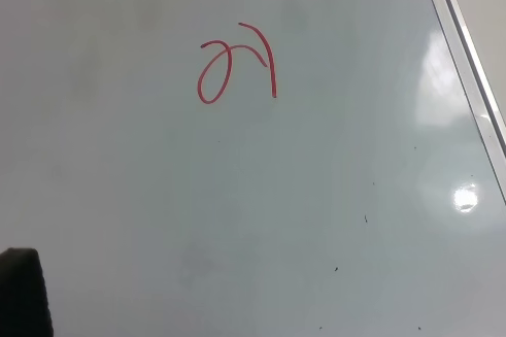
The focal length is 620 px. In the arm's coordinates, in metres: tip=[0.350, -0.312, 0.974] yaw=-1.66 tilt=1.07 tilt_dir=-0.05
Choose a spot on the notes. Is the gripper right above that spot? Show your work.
Notes: at (230, 61)
Going straight down, the gripper lands: below the image
Error right in the image ≈ -0.065 m
Error up in the image ≈ 0.288 m
Image right, in the arm's axes = (cos(yaw), sin(yaw)) = (cos(-1.66), sin(-1.66)) = (-0.089, -0.996)
Image up, in the arm's axes = (-sin(yaw), cos(yaw)) = (0.996, -0.089)
Move = error right · image right + error up · image up = -0.065 · (-0.089, -0.996) + 0.288 · (0.996, -0.089) = (0.293, 0.039) m
Target = tip + move = (0.350, -0.312) + (0.293, 0.039) = (0.643, -0.273) m
Length of the move = √(0.293² + 0.039²) = 0.296 m
Lined up (within 0.02 m)? 0.296 ≥ 0.02, so no
